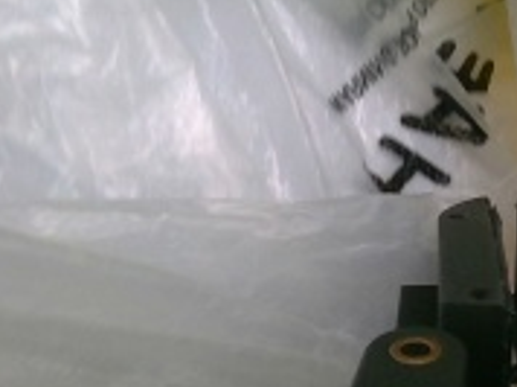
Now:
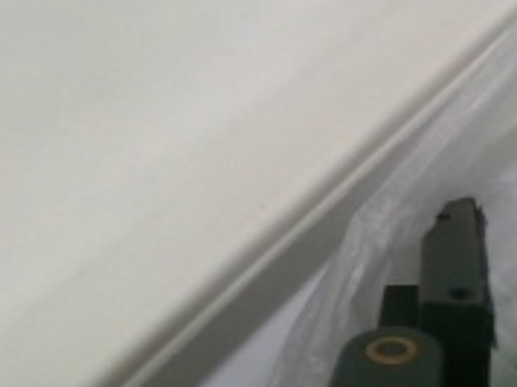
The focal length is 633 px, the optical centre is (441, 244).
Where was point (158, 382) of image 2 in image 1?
out of view
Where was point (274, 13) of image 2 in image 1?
out of view
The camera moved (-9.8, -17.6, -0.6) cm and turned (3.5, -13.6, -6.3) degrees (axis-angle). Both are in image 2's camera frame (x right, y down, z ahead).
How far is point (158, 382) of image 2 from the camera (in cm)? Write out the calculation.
Same point in image 1: out of view, so can't triangulate
Estimated depth ≈ 10.1 cm
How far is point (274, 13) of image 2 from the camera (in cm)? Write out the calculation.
Same point in image 1: out of view, so can't triangulate
Estimated depth ≈ 12.2 cm
